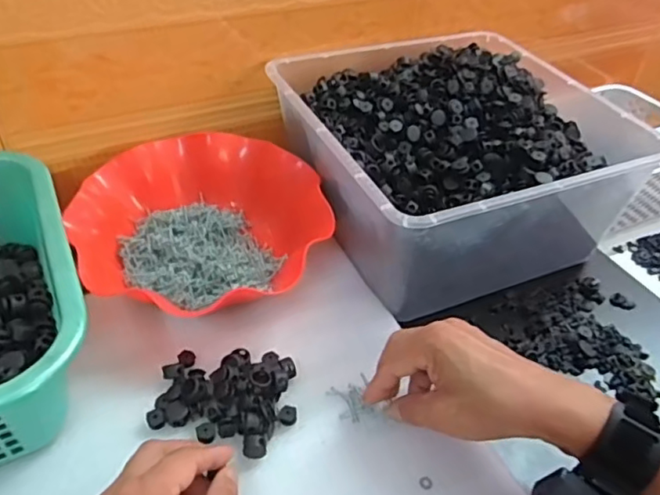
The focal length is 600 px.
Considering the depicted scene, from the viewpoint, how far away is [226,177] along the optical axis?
24.65 inches

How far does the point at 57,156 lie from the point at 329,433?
385 millimetres

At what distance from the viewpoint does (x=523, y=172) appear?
0.548m

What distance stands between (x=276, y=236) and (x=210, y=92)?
0.175 m

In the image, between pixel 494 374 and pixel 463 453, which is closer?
pixel 494 374

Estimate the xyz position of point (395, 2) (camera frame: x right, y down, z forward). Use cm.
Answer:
(7.4, -27.6, 67.0)

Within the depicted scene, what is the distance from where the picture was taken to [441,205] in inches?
21.95

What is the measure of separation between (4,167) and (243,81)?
24.5cm

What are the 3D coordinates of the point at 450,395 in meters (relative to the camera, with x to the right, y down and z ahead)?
(0.080, 0.098, 0.390)

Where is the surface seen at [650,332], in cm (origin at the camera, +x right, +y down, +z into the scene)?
(29.9, 7.9, 54.8)

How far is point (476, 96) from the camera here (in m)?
0.620

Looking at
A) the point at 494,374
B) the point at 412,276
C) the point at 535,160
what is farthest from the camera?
the point at 535,160

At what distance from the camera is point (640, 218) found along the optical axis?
84.3 centimetres

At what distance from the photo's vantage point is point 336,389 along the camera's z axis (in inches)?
18.71

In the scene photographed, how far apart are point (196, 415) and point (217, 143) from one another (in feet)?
0.955

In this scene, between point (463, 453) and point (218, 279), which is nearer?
point (463, 453)

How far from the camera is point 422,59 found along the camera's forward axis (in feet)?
2.122

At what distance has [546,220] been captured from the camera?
523 mm

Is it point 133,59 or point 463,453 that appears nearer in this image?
point 463,453

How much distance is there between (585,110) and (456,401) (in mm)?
379

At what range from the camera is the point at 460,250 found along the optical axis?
49.5cm

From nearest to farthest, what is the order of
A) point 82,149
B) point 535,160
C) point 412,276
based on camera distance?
1. point 412,276
2. point 535,160
3. point 82,149

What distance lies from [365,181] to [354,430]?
0.628 ft
